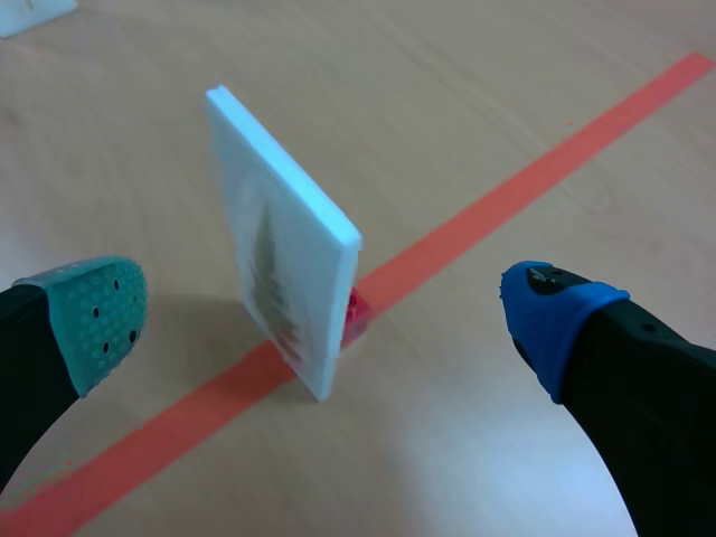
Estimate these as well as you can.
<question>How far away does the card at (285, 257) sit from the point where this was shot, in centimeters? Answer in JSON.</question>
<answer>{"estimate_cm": 12.3}</answer>
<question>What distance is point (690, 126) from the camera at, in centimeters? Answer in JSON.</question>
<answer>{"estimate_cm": 30.6}</answer>
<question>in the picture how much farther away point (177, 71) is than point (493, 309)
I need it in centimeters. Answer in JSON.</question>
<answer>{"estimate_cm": 8.3}</answer>
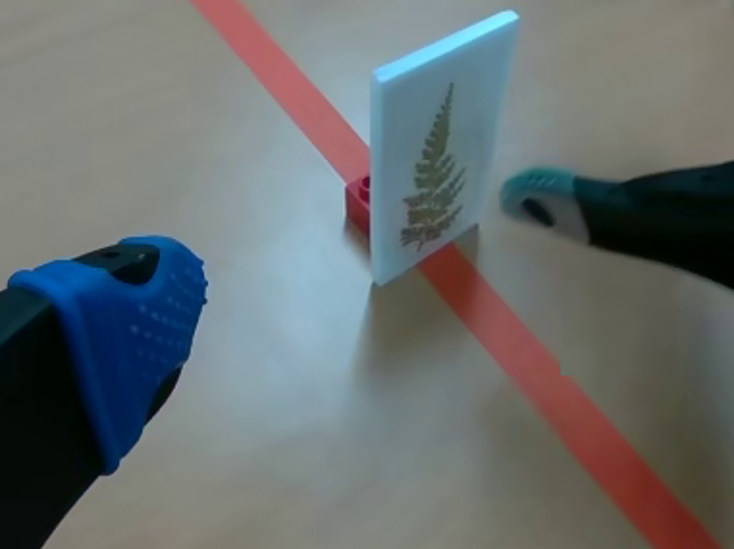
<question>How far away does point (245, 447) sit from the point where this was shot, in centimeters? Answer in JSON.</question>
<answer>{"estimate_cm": 27.7}</answer>
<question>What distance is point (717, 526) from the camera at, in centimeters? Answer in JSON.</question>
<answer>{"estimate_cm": 26.6}</answer>
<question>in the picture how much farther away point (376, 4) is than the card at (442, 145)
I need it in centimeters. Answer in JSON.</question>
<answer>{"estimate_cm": 12.3}</answer>
